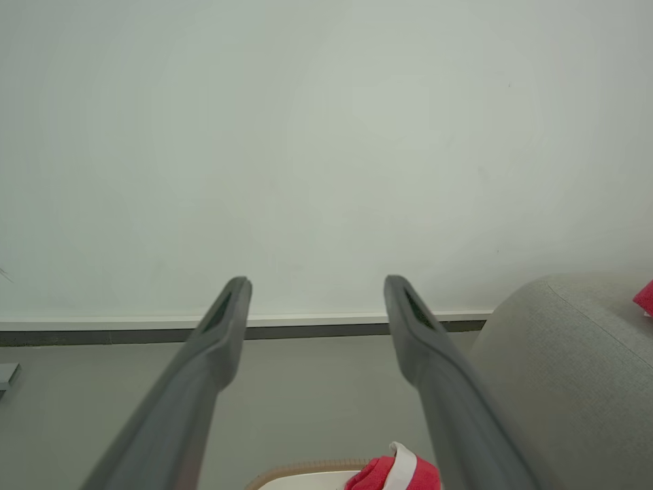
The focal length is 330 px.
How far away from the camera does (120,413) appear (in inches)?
21.43

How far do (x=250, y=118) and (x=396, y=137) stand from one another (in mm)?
262

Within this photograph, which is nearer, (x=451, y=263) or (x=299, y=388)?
(x=299, y=388)

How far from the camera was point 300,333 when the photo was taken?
31.09 inches

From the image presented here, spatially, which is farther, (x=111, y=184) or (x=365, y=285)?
(x=365, y=285)

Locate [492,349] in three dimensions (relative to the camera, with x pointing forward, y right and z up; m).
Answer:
(0.611, 0.305, -0.193)

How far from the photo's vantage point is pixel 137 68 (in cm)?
46.7

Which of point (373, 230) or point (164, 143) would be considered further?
point (373, 230)

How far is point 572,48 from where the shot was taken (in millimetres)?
618

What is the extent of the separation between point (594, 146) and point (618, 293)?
0.386 m

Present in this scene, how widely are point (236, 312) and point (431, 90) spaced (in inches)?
24.19

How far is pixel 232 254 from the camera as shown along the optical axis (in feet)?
2.125

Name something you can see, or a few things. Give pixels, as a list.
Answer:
- clothing (390, 474)

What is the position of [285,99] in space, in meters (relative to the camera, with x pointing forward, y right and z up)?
(0.540, -0.066, 0.235)

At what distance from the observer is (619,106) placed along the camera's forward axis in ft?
2.308

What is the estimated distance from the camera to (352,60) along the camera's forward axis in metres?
0.538

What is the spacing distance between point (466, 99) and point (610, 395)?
1.682 feet

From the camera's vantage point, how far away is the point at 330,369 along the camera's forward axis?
2.406ft
